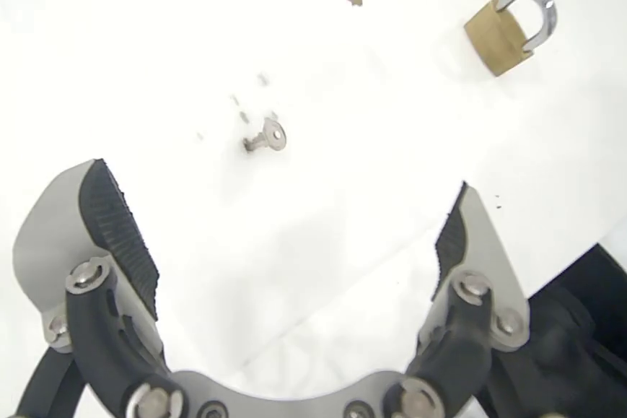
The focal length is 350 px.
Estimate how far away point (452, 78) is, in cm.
24.4
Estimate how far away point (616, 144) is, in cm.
25.1
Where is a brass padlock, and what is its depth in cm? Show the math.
Location: (493, 29)
Opposite edges: (476, 51), (553, 0)
Size in the image = √((553 - 476)² + (51 - 0)²) = 92 px
Physical size ≈ 5.8 cm
Depth = focal length · physical size / size in the image = 350 · 5.8 / 92 = 22.1 cm
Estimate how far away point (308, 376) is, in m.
0.218
